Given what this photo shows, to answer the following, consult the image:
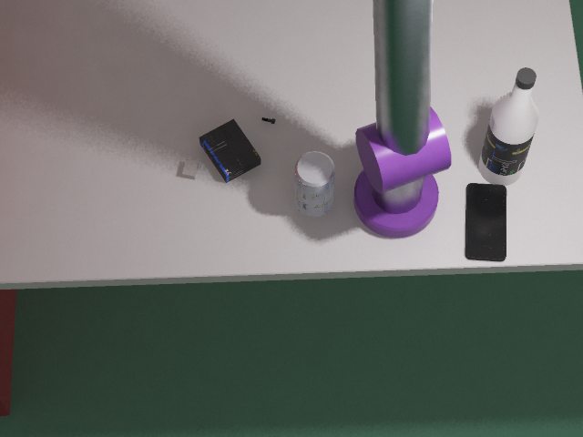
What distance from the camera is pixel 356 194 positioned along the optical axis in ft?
7.740

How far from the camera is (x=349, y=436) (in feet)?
9.568

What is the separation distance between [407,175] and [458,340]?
90.3cm

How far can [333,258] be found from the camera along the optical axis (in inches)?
92.36

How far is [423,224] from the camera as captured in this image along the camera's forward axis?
7.688 ft

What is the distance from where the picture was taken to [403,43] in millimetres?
1957

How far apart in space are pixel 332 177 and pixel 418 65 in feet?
1.104

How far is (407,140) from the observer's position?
2.139 m

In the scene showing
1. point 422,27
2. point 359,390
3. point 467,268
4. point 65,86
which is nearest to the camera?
point 422,27

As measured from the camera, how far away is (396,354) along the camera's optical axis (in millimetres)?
2995

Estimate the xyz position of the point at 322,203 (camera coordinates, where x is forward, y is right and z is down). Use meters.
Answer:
(2.333, 0.051, -0.025)

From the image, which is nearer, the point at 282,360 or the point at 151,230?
the point at 151,230

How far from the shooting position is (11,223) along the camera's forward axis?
2.375 metres

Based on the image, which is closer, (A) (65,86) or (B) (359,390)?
(A) (65,86)

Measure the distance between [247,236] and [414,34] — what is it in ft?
1.850

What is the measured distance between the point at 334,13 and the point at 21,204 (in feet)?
2.195

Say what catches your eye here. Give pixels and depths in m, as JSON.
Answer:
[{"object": "box", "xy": [230, 150], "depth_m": 2.406}, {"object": "block", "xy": [190, 169], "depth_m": 2.404}]

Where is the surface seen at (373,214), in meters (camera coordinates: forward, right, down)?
(2.342, 0.139, -0.007)
